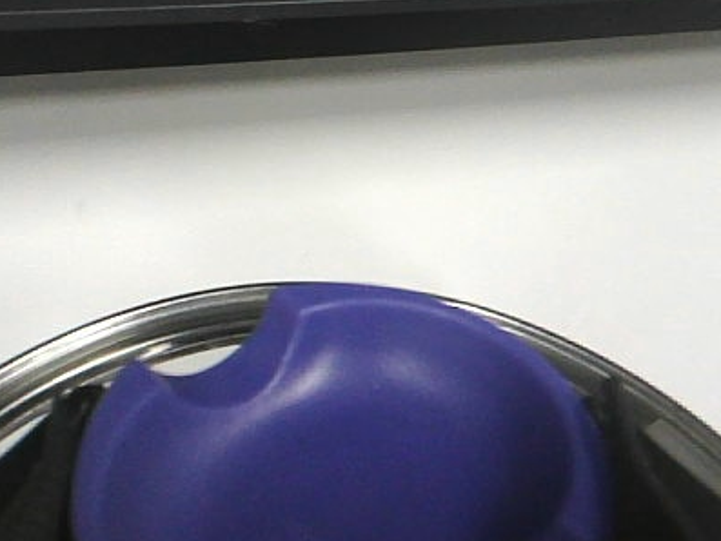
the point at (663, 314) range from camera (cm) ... 54.1
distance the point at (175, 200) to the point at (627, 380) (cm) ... 25.2
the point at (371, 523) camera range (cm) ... 11.5
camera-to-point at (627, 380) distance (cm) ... 20.3
